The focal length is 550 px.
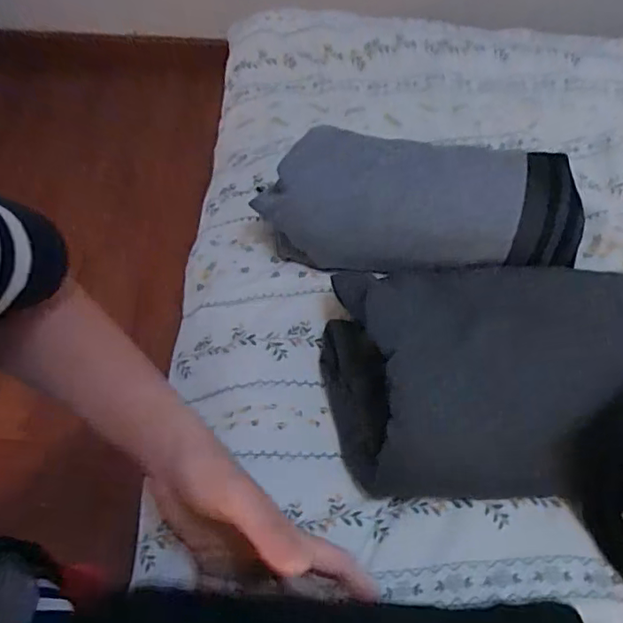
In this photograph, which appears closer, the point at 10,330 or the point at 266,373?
the point at 10,330

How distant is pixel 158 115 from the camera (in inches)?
47.13

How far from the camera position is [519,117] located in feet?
2.083

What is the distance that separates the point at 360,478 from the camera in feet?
1.350

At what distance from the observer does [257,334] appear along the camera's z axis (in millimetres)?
481

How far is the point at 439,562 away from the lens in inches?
15.07

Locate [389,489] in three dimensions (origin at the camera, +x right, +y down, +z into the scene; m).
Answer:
(0.057, 0.130, 0.401)

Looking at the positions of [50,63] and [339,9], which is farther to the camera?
[50,63]

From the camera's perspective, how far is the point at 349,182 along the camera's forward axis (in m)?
0.488

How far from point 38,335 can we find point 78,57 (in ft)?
3.794

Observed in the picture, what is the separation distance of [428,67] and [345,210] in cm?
30.4

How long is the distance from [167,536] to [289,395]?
137 millimetres

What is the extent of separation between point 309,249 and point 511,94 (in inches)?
13.81

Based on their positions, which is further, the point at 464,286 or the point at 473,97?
the point at 473,97

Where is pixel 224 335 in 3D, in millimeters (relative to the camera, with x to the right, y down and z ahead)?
(-78, 22, 493)

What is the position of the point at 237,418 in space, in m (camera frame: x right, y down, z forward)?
(-0.058, 0.084, 0.435)

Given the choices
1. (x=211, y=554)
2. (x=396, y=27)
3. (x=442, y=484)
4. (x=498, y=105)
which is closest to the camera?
(x=211, y=554)

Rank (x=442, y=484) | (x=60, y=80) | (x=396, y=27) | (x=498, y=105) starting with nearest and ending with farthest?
(x=442, y=484), (x=498, y=105), (x=396, y=27), (x=60, y=80)

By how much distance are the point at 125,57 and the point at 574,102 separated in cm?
98.6

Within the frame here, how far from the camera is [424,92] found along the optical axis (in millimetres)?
672

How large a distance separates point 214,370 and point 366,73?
1.457 feet

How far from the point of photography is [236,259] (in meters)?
0.535

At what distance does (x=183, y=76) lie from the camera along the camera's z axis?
118.4cm
